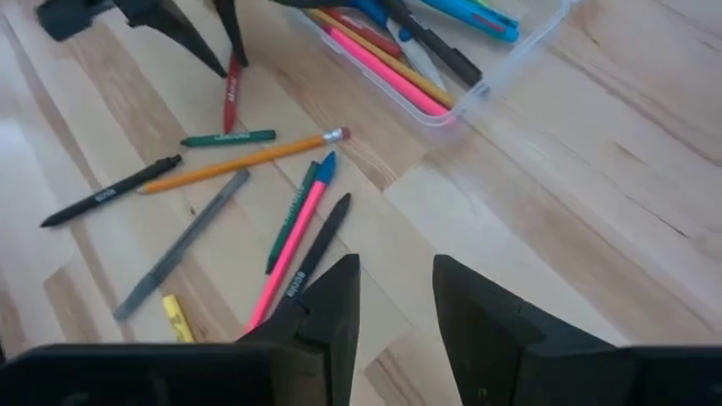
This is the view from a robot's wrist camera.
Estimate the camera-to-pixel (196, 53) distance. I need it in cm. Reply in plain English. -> 31.0 cm or so.
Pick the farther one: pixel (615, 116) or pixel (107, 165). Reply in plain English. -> It would be pixel (107, 165).
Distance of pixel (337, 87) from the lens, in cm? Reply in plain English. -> It's roughly 29.3 cm from the lens.
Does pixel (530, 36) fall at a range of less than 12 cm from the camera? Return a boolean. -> False
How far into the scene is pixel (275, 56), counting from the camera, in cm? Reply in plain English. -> Pixel (275, 56) sits about 31.5 cm away.
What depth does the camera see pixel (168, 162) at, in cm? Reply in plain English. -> Roughly 30.8 cm from the viewpoint.
